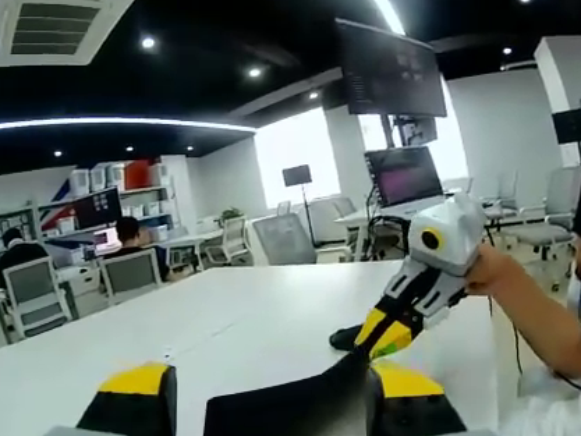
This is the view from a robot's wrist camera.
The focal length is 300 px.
Query: How far from the camera would you say point (496, 146) is?
(1) 2.33 m (2) 3.64 m
Result: 2
Query: Nearer to camera: point (152, 378), or point (264, 243)?
(1) point (264, 243) (2) point (152, 378)
Result: 2
Query: How far back from the lens is point (29, 205)?
(1) 3.28 m (2) 6.85 m
Result: 1
Query: Estimate how far from the lens point (308, 82) is.
(1) 1.34 m (2) 4.23 m (3) 2.88 m (4) 1.96 m
Result: 2
Query: Let me know the depth of point (346, 124).
(1) 3.33 m (2) 12.14 m (3) 7.89 m (4) 5.12 m
Result: 4
Query: Tell me the distance from the viewpoint to point (319, 96).
(1) 7.09 m (2) 5.03 m
Result: 2
